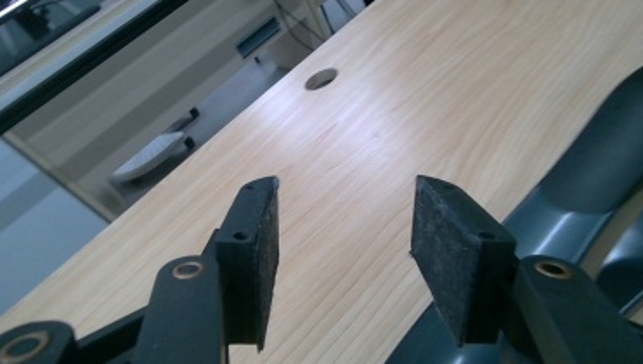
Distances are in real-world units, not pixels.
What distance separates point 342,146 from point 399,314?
195 millimetres

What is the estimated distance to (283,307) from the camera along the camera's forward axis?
284mm

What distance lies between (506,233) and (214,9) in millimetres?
1565

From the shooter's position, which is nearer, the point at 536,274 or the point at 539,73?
the point at 536,274

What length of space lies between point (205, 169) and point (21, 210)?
3.526ft

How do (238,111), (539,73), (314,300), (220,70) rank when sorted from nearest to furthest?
(314,300) < (539,73) < (220,70) < (238,111)

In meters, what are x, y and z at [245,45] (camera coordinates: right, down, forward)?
(-0.317, -0.564, 1.550)

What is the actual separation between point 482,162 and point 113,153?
1.38 metres

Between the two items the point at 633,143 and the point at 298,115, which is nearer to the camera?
the point at 633,143

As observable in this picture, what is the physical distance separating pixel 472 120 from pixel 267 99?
0.30m

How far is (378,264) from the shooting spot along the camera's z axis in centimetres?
27.6

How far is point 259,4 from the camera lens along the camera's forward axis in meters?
1.52

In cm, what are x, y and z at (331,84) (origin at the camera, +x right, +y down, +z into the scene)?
(1.3, -12.8, 49.6)

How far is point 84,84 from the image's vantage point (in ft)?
4.00

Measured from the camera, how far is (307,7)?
161.7 centimetres

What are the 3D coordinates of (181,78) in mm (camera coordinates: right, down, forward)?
(-545, -400, 1439)

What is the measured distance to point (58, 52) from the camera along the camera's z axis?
1074 millimetres

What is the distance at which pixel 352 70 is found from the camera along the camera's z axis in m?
0.50

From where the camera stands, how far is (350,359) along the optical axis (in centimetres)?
23.6

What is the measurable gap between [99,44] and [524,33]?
0.98 m

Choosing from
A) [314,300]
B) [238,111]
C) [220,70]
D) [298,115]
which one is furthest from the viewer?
[238,111]

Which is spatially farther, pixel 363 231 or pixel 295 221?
pixel 295 221

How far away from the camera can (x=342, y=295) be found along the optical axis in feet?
0.89
